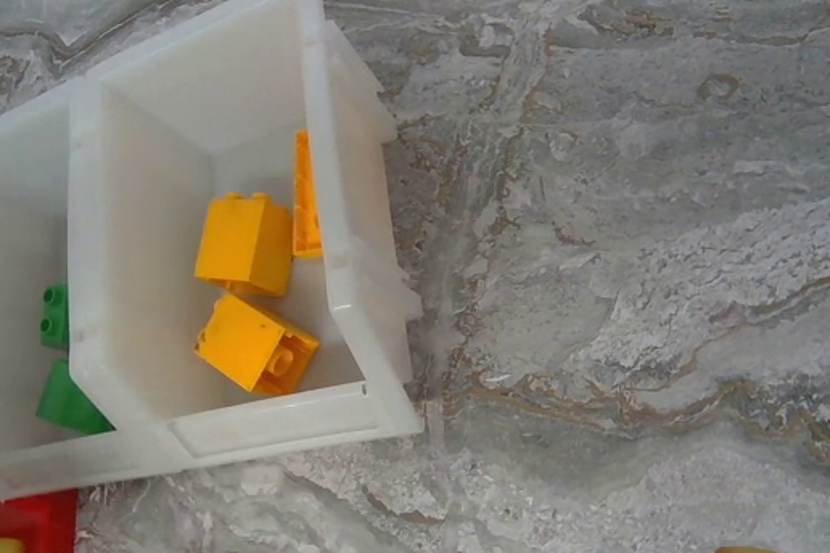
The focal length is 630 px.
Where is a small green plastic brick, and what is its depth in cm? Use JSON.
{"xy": [53, 330], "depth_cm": 33.5}
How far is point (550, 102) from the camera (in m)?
0.274
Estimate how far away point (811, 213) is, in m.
0.227
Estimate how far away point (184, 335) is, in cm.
29.6
